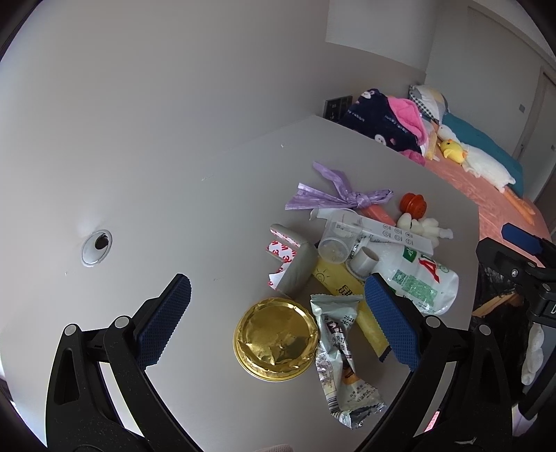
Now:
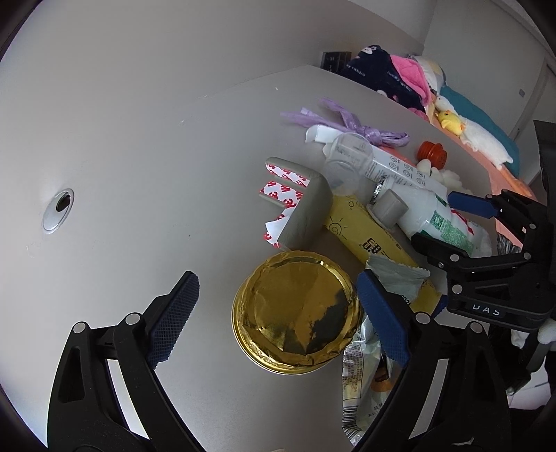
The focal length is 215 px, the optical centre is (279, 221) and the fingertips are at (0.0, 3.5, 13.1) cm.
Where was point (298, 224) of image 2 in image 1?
[291, 276]
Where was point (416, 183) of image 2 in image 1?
[393, 240]
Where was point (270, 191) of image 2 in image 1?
[273, 248]
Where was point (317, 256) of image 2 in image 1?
[292, 302]
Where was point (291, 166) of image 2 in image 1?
[288, 232]
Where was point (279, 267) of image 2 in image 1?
[266, 307]
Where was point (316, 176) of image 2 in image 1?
[304, 242]
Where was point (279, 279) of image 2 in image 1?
[265, 315]
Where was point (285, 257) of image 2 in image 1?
[271, 301]
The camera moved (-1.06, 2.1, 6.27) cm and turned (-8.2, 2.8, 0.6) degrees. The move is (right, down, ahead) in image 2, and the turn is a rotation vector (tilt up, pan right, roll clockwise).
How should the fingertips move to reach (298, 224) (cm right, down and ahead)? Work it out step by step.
Match in image 1: (291, 276)
Lens distortion: too large to triangulate
Depth ≈ 13.3 cm
Right of the camera = (x − centre x) × depth / focal length = (298 − 279) × 13.3 / 215 = 1.2 cm
Down from the camera = (y − centre y) × depth / focal length = (224 − 221) × 13.3 / 215 = 0.2 cm
From the fingertips = (right, down, depth) − fingertips = (1.2, 0.2, 13.3) − (0.0, 3.5, 13.1) = (1.2, -3.3, 0.2) cm
Is that point where the fingertips would close? no
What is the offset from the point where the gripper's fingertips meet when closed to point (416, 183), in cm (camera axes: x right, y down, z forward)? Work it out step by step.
Match in image 1: (393, 240)
Lens distortion: too large to triangulate
Depth ≈ 18.2 cm
Right of the camera ≈ 13.7 cm
Down from the camera ≈ -3.9 cm
From the fingertips = (right, down, depth) − fingertips = (13.7, -3.9, 18.2) − (0.0, 3.5, 13.1) = (13.7, -7.4, 5.1) cm
Is that point where the fingertips would close? no
